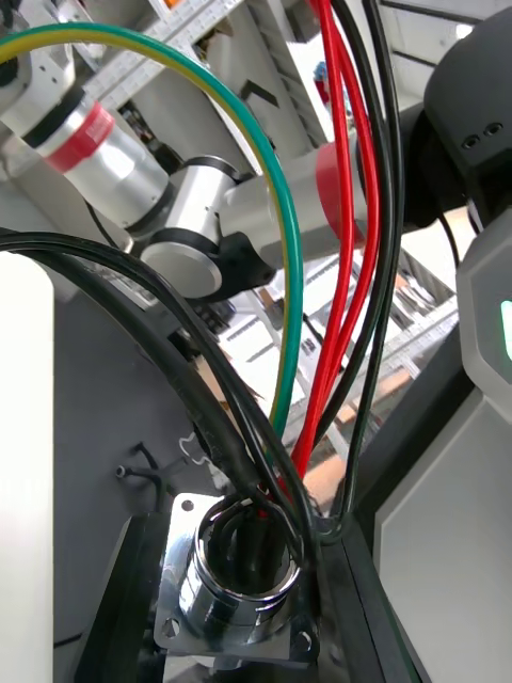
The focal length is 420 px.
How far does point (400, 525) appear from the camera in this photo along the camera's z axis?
179mm

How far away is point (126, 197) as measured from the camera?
0.442 m

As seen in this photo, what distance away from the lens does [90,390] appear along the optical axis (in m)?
2.043

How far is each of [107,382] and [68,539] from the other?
0.833 m

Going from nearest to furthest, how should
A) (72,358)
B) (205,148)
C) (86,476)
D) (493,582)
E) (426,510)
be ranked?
(493,582) → (426,510) → (86,476) → (72,358) → (205,148)

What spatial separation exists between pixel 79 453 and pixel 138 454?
16.68 inches

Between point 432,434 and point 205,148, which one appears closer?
point 432,434

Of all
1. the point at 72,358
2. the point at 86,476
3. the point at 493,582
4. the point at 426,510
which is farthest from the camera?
the point at 72,358

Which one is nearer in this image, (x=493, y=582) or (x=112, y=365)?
(x=493, y=582)

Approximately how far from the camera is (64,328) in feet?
6.914

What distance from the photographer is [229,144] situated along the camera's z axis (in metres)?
2.816

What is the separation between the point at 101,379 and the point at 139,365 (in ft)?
1.447

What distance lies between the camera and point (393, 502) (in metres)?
0.185

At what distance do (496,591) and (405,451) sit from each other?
5.7 centimetres

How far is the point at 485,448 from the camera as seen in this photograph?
16.0 centimetres

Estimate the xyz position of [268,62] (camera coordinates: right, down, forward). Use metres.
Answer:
(0.101, -1.763, 2.630)

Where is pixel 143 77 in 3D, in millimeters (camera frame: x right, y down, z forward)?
(-538, -1299, 2047)

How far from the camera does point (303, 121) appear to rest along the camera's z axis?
2873mm

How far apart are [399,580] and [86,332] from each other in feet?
7.567

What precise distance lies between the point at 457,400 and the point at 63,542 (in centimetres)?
172.7

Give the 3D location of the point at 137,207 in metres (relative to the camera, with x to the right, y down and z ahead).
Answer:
(-0.125, -0.144, 0.453)

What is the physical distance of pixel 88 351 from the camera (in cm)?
218.3

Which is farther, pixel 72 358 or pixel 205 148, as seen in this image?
pixel 205 148
